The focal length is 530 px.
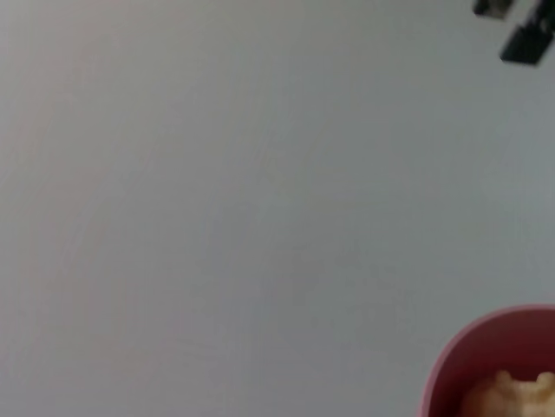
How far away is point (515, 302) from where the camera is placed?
1.521ft

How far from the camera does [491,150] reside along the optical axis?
0.558 meters

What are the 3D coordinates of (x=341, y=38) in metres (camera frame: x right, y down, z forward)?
(0.083, -0.206, 0.635)

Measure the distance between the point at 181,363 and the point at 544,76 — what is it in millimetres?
526

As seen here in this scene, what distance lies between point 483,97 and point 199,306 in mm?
398

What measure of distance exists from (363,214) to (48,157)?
312 mm

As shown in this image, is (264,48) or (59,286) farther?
(264,48)

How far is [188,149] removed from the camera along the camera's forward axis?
53.9 cm

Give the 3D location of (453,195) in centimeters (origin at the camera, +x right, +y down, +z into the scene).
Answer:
(17.7, -1.5, 51.9)

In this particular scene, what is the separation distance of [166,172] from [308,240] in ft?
0.520

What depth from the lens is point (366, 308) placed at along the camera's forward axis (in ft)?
1.462

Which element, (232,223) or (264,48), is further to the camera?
(264,48)

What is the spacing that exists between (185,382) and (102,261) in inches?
5.44

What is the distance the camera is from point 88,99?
1.849ft

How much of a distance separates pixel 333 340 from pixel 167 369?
13.3cm

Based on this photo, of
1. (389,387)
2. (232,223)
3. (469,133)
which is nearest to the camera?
(389,387)

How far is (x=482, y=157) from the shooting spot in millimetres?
551

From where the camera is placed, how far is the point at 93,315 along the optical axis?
0.450 m

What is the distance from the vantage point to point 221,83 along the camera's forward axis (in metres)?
0.588

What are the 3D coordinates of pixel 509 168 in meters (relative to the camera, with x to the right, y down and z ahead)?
(0.244, -0.044, 0.547)

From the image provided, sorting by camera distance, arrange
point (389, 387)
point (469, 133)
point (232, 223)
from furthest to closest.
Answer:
point (469, 133), point (232, 223), point (389, 387)

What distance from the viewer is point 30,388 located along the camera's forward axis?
41.8 centimetres

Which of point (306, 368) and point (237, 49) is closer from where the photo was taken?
point (306, 368)
